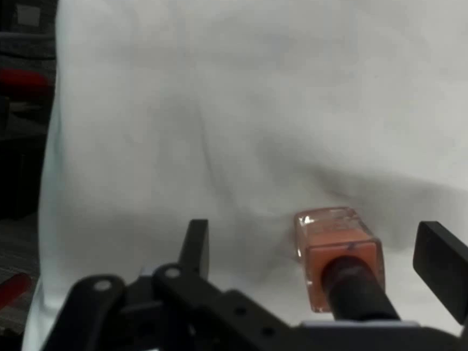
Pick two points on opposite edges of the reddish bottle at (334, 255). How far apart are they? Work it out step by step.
Real size ≈ 3.1 cm
Edge pixels: (302, 264), (380, 244)
Apparent size = sqrt((380 - 302)^2 + (264 - 244)^2) = 81 px
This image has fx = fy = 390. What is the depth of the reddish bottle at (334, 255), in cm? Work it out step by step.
Distance from the camera = focal length * real size / apparent size = 390 * 3.1 / 81 = 14.9 cm
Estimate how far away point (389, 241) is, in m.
0.180
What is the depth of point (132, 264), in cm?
19.0
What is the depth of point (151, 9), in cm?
16.5
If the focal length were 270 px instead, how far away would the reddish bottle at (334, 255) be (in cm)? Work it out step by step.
Distance from the camera = focal length * real size / apparent size = 270 * 3.1 / 81 = 10.3 cm
